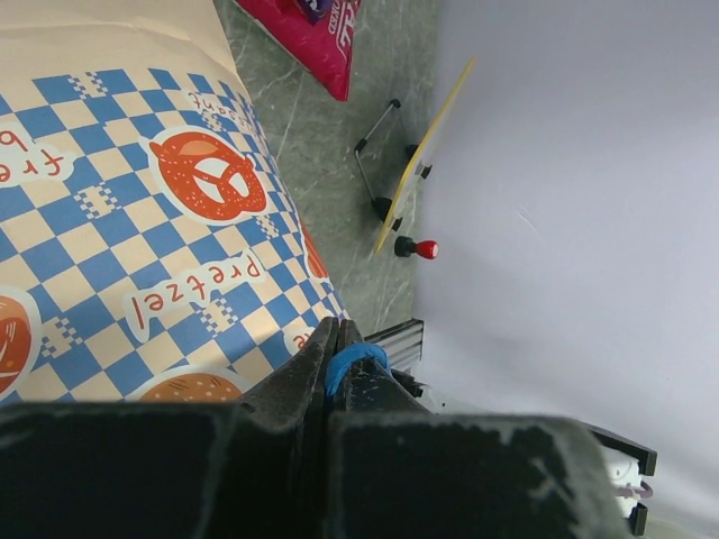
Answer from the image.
point (x=482, y=183) distance from viewpoint (centimeters):
88.7
closest between point (x=221, y=368) and point (x=617, y=135):
point (x=221, y=368)
point (x=625, y=102) or point (x=509, y=346) farther away:
point (x=509, y=346)
lens-to-point (x=677, y=182) distance (centimeters):
70.8
distance camera to point (x=416, y=245) (centimeters):
83.0
point (x=509, y=346)–point (x=416, y=245) distance (centimeters):
28.9
